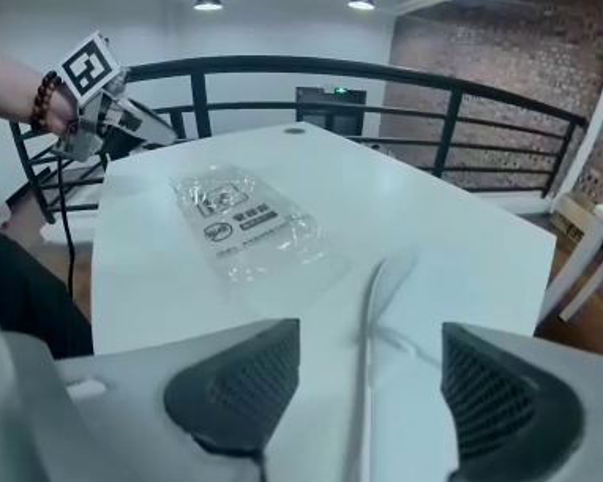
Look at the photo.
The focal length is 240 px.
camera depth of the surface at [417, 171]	0.469 meters
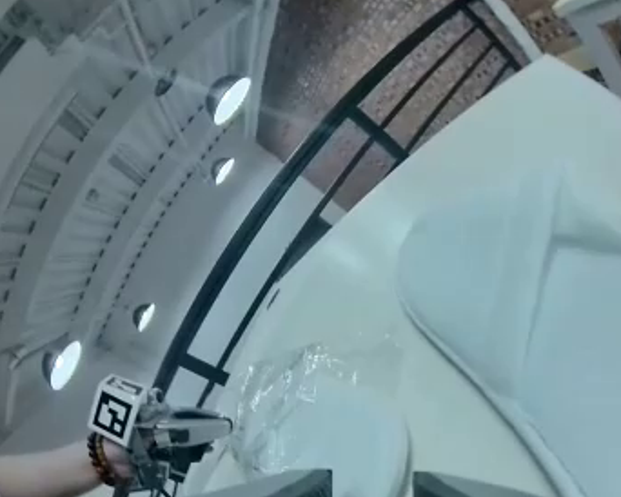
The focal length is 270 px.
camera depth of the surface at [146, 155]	3.871 meters
